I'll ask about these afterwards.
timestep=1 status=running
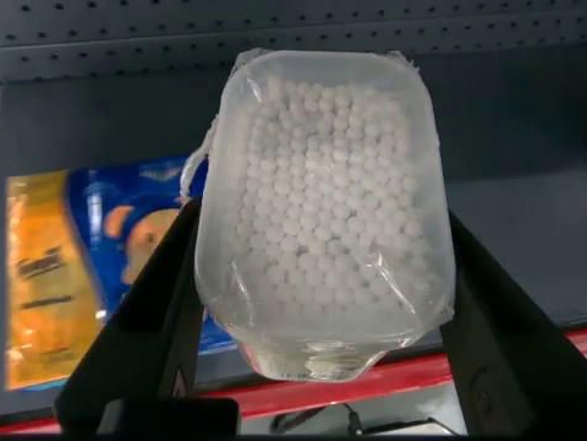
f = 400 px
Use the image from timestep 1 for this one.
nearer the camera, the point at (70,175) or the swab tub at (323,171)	the swab tub at (323,171)
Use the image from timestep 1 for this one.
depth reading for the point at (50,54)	34 cm
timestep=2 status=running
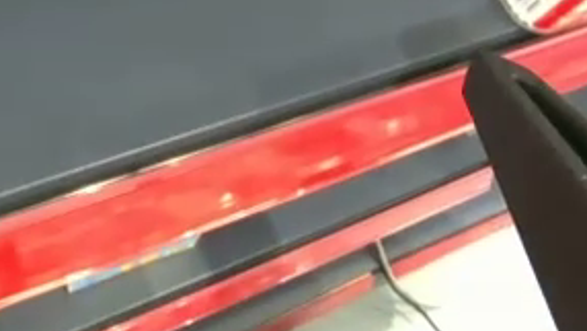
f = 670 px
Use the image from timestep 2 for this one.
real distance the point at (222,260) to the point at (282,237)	7 cm
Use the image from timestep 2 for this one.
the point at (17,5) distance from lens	28 cm
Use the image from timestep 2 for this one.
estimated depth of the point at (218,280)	70 cm
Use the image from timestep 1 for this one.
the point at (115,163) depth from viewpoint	35 cm
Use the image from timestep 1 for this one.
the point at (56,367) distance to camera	24 cm
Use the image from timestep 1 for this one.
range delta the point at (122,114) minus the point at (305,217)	26 cm
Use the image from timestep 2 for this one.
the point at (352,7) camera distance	34 cm
